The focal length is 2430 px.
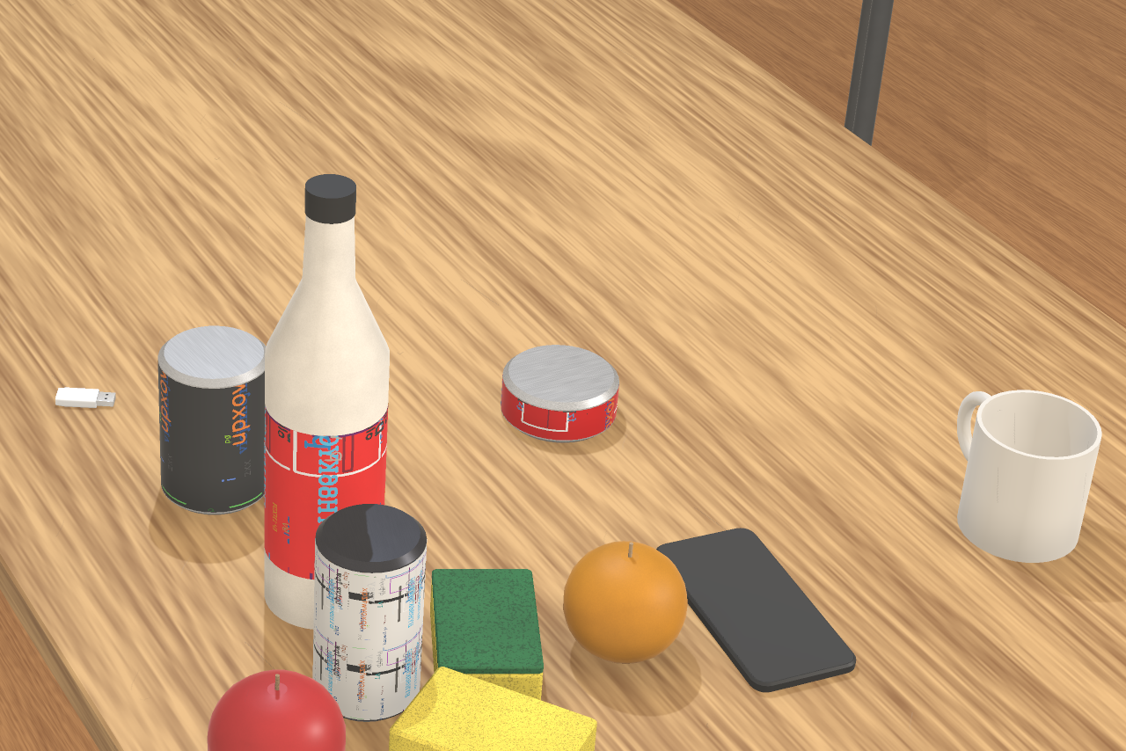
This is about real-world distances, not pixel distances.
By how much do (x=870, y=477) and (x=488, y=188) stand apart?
0.489 m

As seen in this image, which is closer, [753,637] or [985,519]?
[753,637]

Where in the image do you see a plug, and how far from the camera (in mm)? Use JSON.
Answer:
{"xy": [84, 397], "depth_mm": 1739}

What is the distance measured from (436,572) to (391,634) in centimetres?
11.6

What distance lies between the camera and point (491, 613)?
4.986 feet

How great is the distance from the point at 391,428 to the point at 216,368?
0.619 feet

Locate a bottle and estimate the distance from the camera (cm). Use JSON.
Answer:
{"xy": [321, 402], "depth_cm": 145.5}

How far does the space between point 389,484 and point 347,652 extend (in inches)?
10.22

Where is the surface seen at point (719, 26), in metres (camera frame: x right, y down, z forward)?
(0.259, -0.578, 4.022)

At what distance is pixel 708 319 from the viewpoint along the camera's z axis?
190.5 centimetres

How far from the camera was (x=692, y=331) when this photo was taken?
188.8 centimetres

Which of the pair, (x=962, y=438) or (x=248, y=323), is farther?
(x=248, y=323)

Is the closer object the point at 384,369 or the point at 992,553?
the point at 384,369

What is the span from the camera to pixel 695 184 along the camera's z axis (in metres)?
2.093

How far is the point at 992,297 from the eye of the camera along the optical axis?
77.33 inches

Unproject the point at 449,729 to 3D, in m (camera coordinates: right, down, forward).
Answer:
(-0.067, 0.207, 1.416)

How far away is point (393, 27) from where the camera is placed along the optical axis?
231.9 cm

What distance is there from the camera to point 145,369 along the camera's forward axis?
1789 mm

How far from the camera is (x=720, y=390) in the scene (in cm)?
181.9
